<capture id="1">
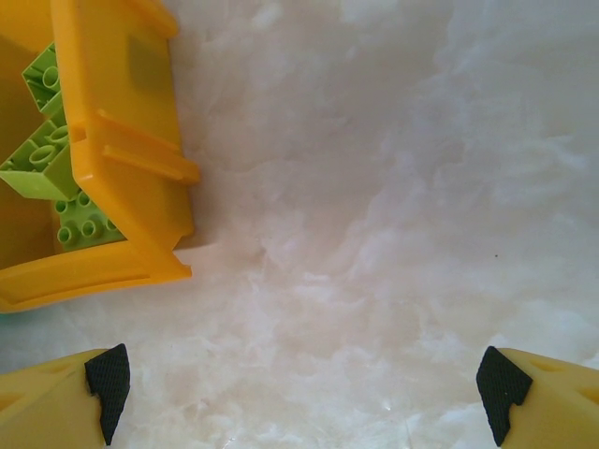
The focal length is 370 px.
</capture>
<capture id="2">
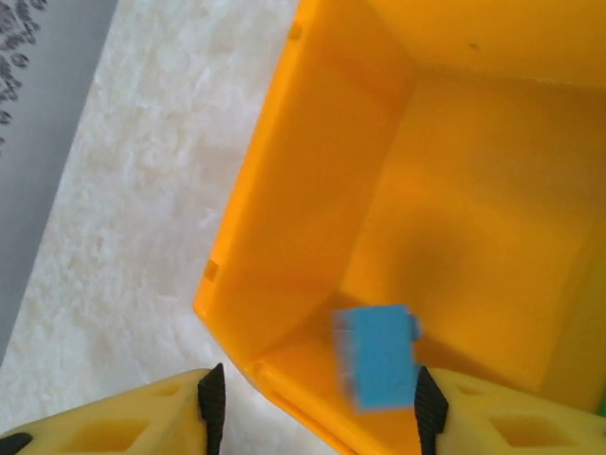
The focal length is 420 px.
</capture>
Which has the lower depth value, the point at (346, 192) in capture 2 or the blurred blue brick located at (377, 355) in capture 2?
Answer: blurred blue brick located at (377, 355) in capture 2
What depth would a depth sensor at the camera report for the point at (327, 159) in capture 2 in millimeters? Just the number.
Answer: 173
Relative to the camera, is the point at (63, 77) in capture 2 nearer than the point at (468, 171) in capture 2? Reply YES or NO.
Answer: NO.
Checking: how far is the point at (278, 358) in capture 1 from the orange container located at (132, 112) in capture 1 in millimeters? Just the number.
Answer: 136
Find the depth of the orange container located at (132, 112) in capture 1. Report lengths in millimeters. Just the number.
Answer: 167
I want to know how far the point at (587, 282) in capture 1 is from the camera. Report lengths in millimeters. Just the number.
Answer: 146
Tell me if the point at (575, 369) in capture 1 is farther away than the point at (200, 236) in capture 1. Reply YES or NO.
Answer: NO.
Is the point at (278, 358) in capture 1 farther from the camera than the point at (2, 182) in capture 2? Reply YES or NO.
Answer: NO.
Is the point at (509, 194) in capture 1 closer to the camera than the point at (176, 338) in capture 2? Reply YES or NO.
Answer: YES.
